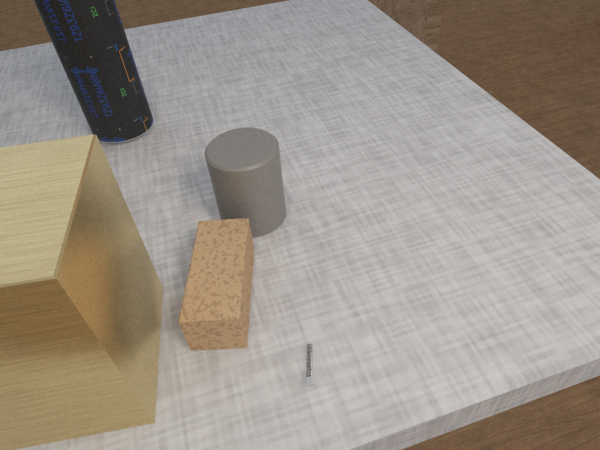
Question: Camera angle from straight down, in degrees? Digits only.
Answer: 46

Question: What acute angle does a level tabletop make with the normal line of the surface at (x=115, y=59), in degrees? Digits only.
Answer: 0

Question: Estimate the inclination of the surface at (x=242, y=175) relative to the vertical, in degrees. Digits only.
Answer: 1

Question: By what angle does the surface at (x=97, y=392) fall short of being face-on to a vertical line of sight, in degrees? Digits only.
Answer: 90

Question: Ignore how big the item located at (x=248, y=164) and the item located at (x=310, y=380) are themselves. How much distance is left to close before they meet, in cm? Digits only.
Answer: 9

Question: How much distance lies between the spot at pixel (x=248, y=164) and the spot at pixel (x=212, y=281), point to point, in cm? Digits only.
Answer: 7

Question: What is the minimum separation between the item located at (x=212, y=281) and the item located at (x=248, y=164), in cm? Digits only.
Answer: 1

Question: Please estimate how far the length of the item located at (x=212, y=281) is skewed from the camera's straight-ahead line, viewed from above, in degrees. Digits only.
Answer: 2

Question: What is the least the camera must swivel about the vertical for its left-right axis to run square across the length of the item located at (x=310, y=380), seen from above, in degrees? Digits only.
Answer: 5

